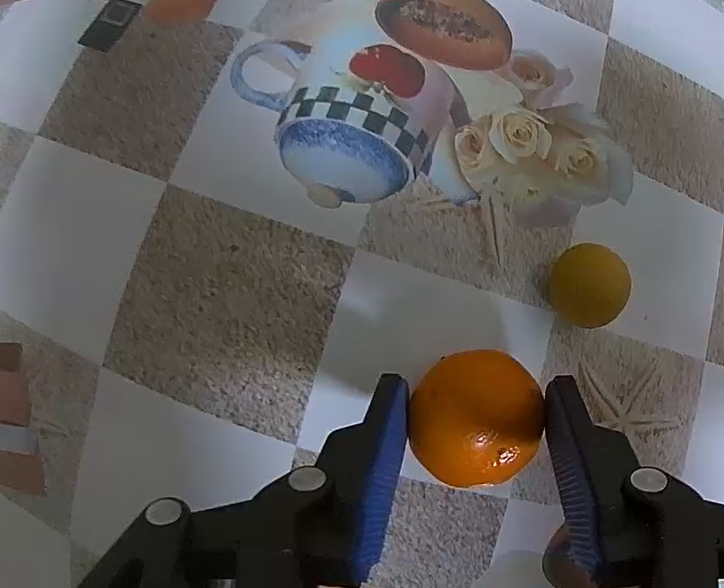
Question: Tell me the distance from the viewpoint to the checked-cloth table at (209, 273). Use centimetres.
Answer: 14.6

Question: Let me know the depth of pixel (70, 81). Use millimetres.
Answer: 152

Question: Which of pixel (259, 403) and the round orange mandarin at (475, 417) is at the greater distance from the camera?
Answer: pixel (259, 403)

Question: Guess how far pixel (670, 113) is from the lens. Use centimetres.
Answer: 16.2

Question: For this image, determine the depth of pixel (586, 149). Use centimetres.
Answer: 15.6

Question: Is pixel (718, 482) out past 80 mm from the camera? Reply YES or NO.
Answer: YES

